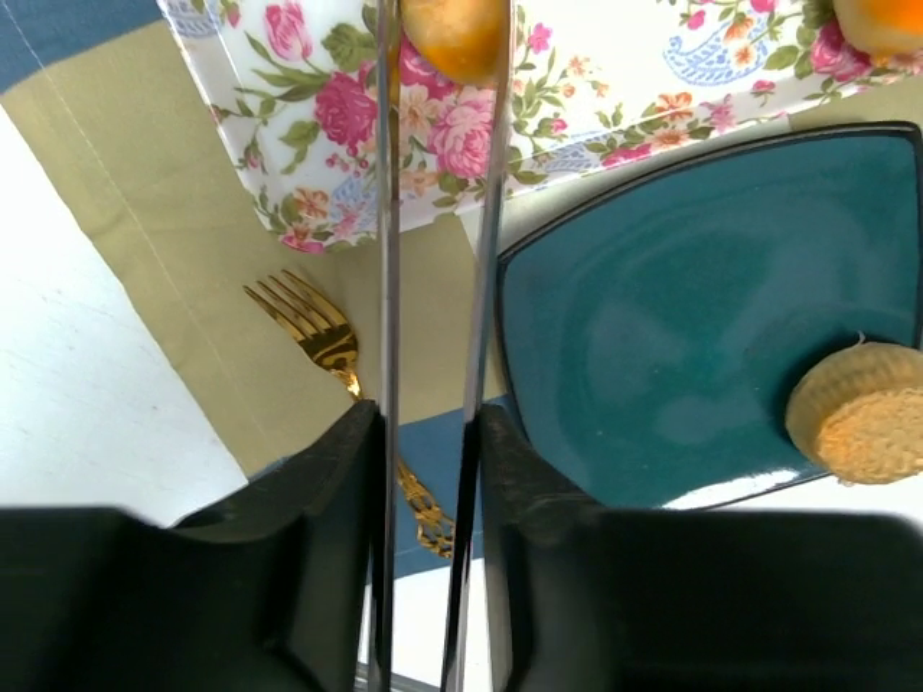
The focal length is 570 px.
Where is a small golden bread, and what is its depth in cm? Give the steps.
Pixel: (455, 32)
Endpoints: (411, 43), (502, 43)
Size in pixels = 502 - 411 = 91 px
True size ≈ 3.1 cm
Depth = focal length × true size / size in pixels = 570 × 3.1 / 91 = 19.4 cm
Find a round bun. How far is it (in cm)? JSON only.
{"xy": [863, 415], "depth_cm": 24.1}
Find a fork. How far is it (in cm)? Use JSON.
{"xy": [320, 329], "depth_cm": 26.4}
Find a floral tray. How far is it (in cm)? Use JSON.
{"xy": [303, 130], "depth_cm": 22.3}
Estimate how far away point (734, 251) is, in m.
0.238
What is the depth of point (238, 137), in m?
0.215
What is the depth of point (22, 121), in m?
0.218
